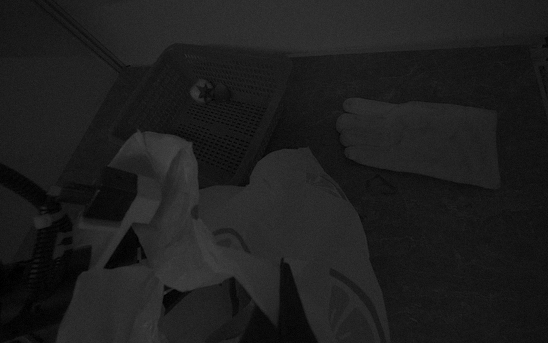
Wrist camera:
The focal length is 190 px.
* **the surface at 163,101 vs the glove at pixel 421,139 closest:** the glove at pixel 421,139
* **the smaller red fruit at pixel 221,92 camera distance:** 0.475 m
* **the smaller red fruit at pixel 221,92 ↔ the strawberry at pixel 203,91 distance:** 0.047 m
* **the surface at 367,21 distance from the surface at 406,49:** 0.104 m
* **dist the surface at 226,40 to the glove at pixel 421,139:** 0.523 m
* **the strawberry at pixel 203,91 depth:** 0.476 m
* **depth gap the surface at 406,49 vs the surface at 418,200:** 0.112 m
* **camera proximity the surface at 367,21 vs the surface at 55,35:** the surface at 367,21
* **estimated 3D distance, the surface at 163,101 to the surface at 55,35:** 0.437 m
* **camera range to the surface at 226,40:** 0.534 m
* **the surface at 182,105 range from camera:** 0.527 m
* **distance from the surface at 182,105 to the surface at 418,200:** 0.572 m
